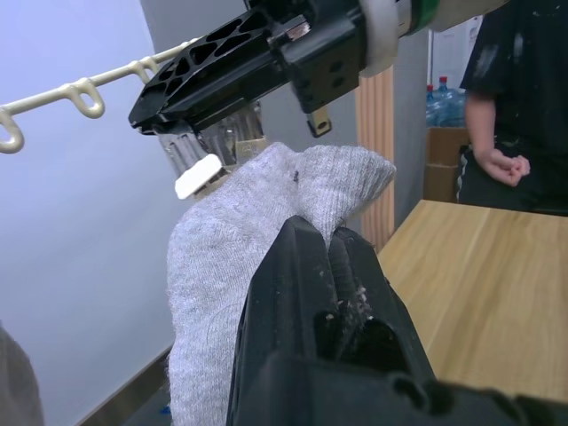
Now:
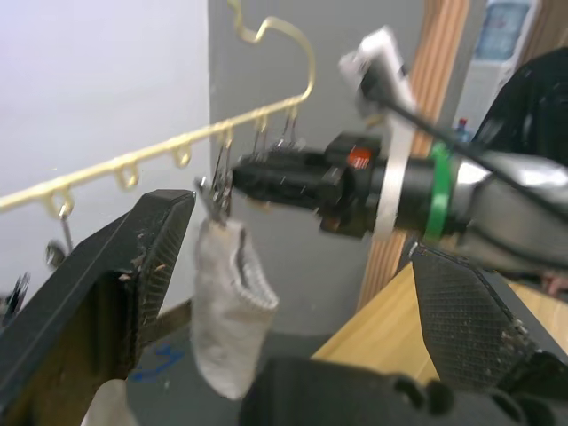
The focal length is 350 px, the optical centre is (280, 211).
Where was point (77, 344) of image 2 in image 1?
on the gripper
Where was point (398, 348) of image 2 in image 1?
hidden
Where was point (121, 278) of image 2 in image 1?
on the gripper
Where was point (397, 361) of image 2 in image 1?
hidden
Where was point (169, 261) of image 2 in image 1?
on the gripper
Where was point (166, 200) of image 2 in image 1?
on the gripper
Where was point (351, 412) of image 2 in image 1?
on the gripper
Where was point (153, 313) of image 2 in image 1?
on the gripper
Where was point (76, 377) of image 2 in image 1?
on the gripper
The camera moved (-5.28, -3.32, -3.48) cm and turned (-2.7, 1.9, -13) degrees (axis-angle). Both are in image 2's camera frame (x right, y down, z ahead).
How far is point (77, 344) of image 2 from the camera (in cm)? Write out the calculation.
Same point in image 1: it moves with the camera, so can't triangulate
Depth ≈ 6.3 cm
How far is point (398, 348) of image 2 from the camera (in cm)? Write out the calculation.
Same point in image 1: hidden, so can't triangulate
Depth ≈ 39.4 cm
